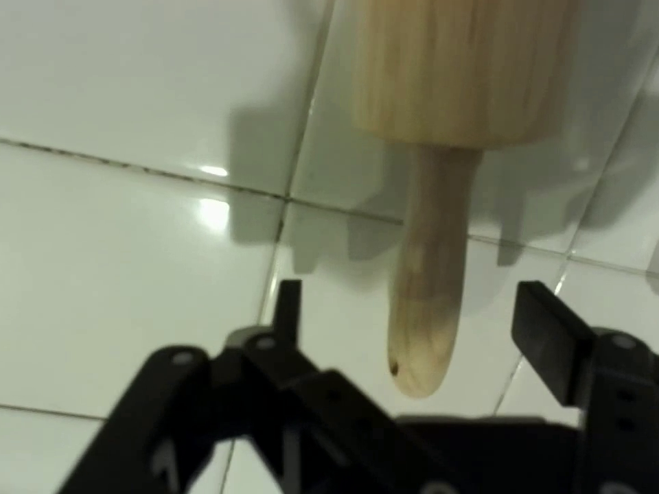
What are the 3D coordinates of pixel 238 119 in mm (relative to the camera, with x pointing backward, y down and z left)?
(-168, -43, 30)

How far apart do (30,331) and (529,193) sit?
195 millimetres

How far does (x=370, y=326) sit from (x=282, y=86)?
3.87 inches

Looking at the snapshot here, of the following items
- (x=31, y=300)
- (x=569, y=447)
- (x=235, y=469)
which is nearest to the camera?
(x=569, y=447)

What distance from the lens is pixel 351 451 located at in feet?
0.26

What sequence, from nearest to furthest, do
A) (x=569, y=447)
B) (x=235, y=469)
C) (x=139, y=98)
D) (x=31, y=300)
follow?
(x=569, y=447)
(x=139, y=98)
(x=31, y=300)
(x=235, y=469)

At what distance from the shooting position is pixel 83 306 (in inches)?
7.42

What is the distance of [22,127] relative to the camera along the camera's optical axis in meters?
0.16

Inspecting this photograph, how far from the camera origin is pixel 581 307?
0.682 feet

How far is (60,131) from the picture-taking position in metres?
0.16

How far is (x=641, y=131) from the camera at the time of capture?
0.18m

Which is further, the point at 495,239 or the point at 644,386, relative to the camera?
the point at 495,239

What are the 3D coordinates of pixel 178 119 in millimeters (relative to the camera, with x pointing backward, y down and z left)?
(-166, -42, 50)

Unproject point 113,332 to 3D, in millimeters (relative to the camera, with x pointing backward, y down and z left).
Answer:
(-194, 33, 84)

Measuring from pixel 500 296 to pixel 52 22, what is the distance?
183mm

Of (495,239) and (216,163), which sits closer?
(216,163)

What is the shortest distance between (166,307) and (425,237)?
4.07 inches

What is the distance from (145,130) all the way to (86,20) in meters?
0.04

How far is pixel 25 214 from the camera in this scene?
0.17m

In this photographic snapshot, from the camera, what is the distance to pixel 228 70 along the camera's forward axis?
0.16 m

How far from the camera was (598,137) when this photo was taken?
0.593ft

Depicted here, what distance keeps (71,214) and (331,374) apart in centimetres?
12.3
